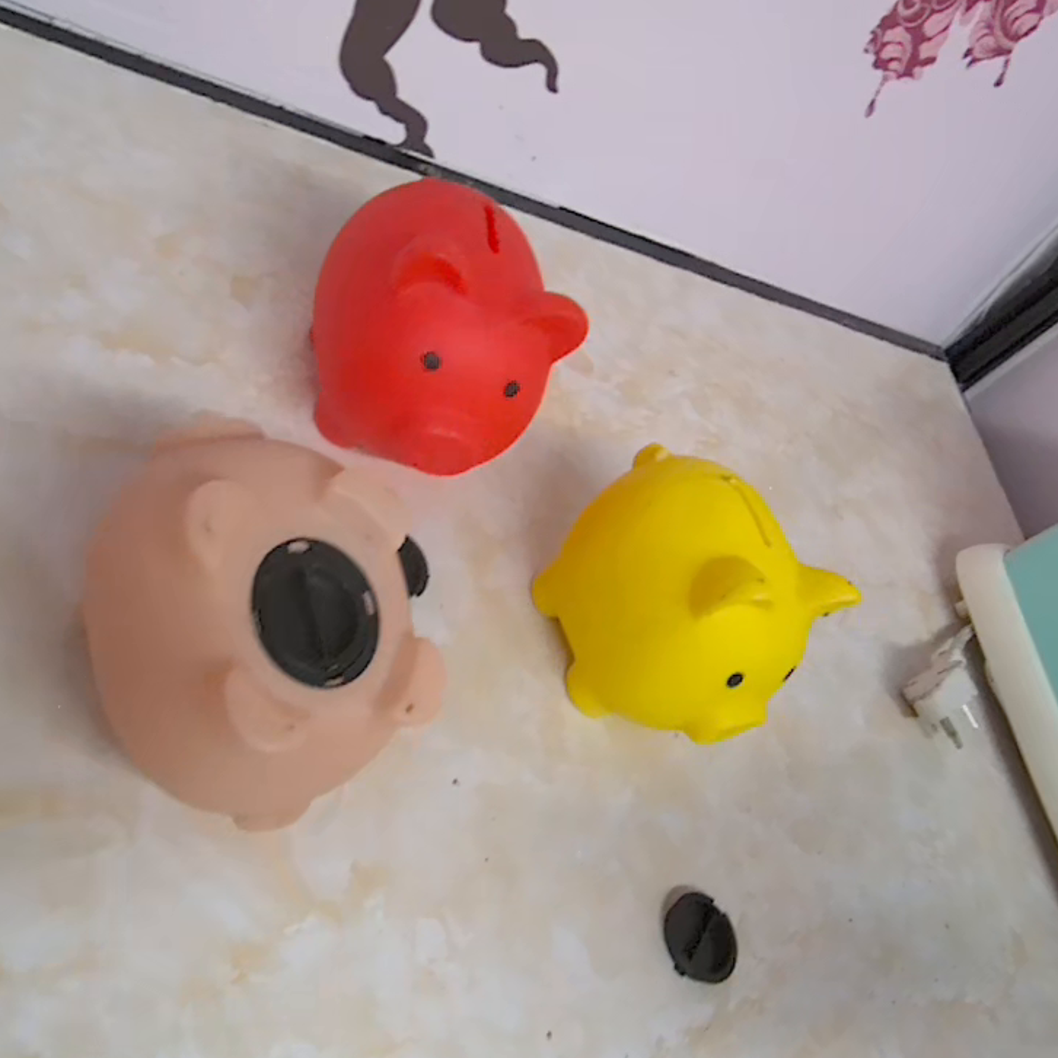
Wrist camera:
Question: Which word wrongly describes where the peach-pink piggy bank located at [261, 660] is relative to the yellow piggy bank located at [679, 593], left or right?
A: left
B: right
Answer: B

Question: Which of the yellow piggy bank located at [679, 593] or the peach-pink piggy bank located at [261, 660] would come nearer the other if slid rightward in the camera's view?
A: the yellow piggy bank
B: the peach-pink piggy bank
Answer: B

